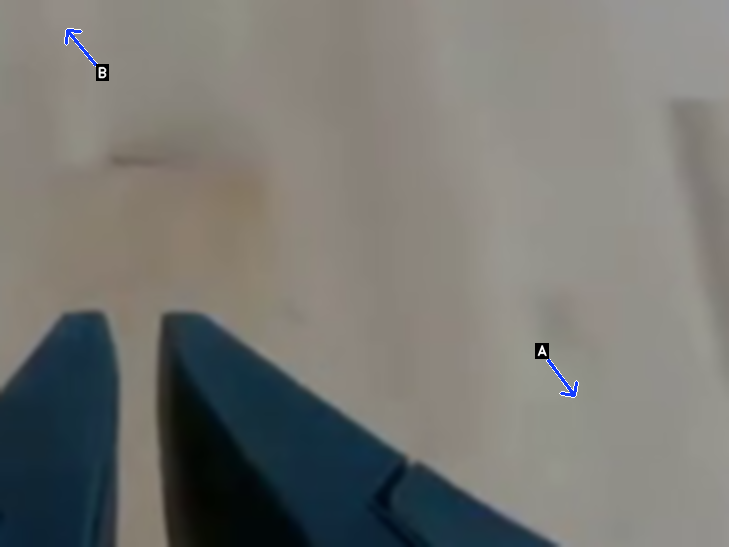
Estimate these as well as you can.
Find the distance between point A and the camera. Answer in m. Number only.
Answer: 0.247
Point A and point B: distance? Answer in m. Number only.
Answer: 0.122
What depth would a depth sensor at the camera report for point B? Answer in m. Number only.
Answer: 0.234
